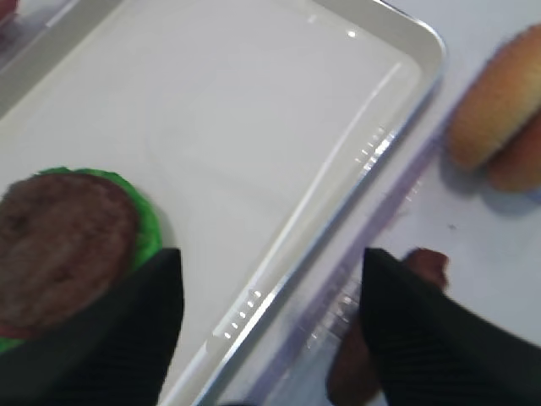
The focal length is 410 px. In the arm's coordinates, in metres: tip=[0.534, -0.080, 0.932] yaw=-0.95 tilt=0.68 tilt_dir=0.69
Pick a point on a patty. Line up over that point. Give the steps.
Patty: pixel (70, 224)
Spot straight below the gripper: (282, 295)
Offset right in the image ≈ -0.120 m
Offset up in the image ≈ 0.038 m
Image right, in the arm's axes = (cos(yaw), sin(yaw)) = (cos(-0.95), sin(-0.95)) = (0.582, -0.813)
Image up, in the arm's axes = (-sin(yaw), cos(yaw)) = (0.813, 0.582)
Move = offset right × image right + offset up × image up = -0.120 × (0.582, -0.813) + 0.038 × (0.813, 0.582) = (-0.039, 0.120) m
Target = tip + move = (0.534, -0.080) + (-0.039, 0.120) = (0.495, 0.040) m
Length of the move = √((-0.039)² + 0.120²) = 0.126 m
Already lined up (within 0.02 m)? 0.126 ≥ 0.02, so no
